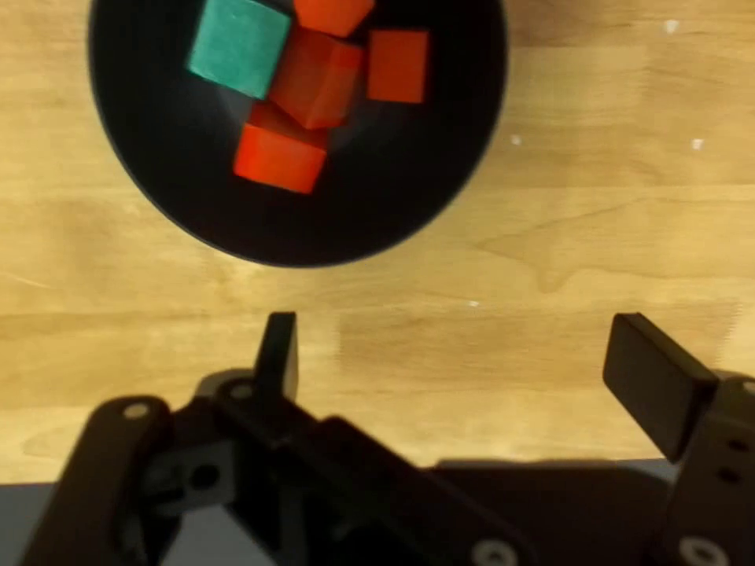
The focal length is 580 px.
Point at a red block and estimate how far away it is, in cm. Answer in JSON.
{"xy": [280, 150], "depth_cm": 27.2}
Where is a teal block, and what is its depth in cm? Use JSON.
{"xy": [238, 44], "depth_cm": 25.5}
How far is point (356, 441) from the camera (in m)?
0.092
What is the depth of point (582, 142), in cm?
32.4
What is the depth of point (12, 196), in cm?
32.1
